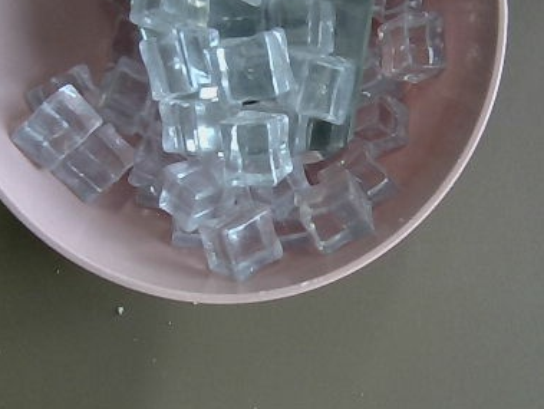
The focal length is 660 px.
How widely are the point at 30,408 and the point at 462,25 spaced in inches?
10.74

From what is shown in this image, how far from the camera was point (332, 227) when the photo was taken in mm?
256

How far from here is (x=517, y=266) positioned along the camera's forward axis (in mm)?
330

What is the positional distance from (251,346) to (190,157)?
0.121 metres

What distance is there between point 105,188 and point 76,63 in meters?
0.064

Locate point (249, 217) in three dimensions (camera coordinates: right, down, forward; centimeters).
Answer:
(-0.9, 0.5, 25.4)

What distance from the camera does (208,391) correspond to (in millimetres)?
335

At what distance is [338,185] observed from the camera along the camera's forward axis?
0.255 metres

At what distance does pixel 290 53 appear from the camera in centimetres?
23.9

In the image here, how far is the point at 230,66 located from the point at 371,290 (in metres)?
0.146

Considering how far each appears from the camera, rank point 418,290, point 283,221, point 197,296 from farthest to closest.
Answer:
point 418,290 > point 283,221 > point 197,296

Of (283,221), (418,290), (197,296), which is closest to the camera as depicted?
(197,296)

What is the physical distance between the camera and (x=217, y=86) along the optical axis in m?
0.243

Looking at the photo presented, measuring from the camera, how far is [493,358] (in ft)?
1.086

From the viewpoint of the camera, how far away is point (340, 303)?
13.08 inches

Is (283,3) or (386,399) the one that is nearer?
(283,3)

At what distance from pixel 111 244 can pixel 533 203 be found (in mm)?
206

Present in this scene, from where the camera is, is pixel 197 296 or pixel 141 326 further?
pixel 141 326

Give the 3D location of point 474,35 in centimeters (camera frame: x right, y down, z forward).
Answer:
(7.7, -6.4, 25.2)

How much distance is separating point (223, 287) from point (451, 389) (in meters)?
0.155

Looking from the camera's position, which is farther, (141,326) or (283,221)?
(141,326)

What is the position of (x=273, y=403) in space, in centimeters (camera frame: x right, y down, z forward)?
(0.1, 10.1, 33.4)

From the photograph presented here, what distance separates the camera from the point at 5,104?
263 millimetres
